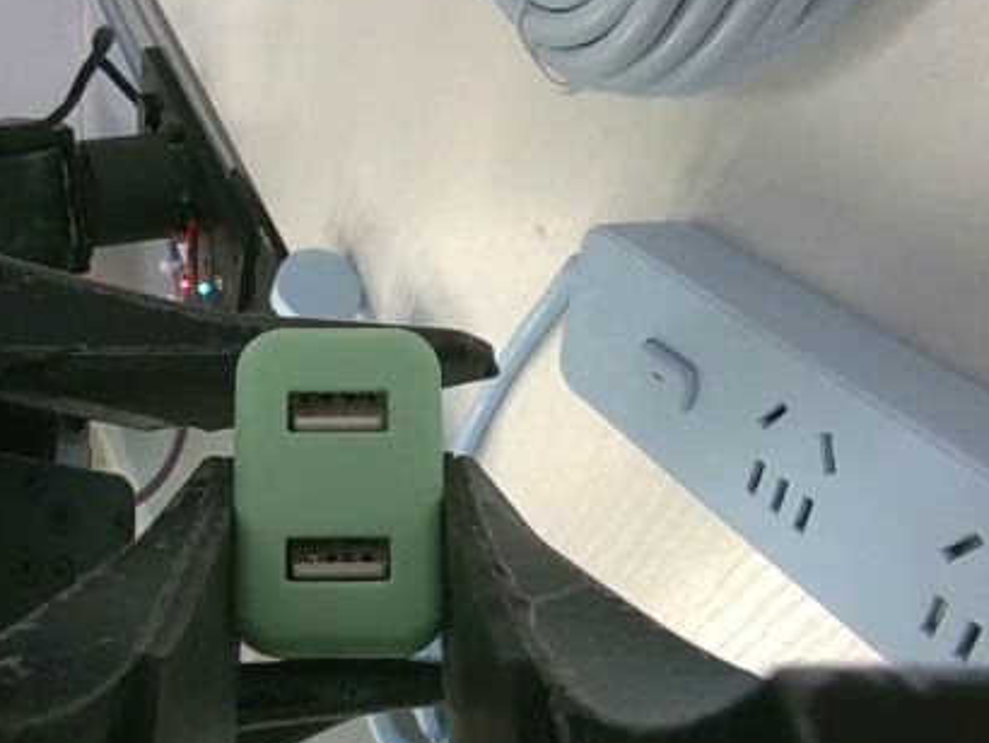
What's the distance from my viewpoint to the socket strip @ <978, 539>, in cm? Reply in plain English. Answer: From the viewpoint of this photo, the socket strip @ <978, 539> is 16.4 centimeters away.
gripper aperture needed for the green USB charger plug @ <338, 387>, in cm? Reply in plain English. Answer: From the image, the width of the green USB charger plug @ <338, 387> is estimated at 2.5 centimeters.
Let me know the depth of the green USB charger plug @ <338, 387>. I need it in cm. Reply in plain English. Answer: The estimated depth of the green USB charger plug @ <338, 387> from the camera is 13.1 centimeters.
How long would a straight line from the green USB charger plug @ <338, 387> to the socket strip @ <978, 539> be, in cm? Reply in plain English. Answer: The straight-line distance between the green USB charger plug @ <338, 387> and the socket strip @ <978, 539> is 10.9 centimeters.
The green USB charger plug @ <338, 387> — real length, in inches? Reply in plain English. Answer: Along its longest axis, the green USB charger plug @ <338, 387> measures 1.6 inches.
